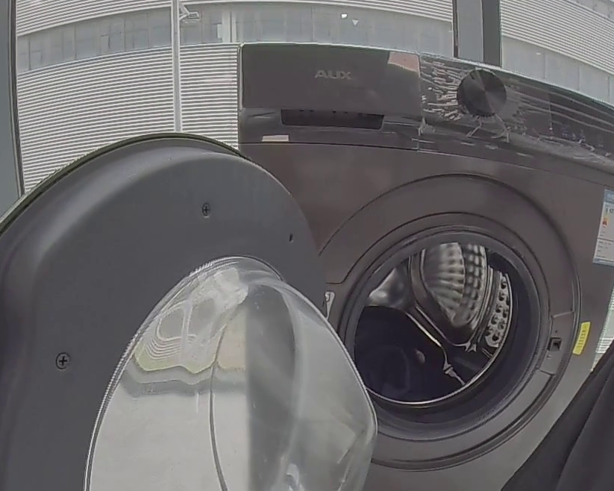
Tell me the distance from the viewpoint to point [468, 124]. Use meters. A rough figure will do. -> 0.48 m.
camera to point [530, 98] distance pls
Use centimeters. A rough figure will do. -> 49 cm.
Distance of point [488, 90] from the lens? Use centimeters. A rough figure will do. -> 47 cm.
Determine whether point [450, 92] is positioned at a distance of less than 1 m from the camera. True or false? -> True.
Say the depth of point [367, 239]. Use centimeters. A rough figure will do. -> 51 cm.
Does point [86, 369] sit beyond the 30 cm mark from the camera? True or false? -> False.
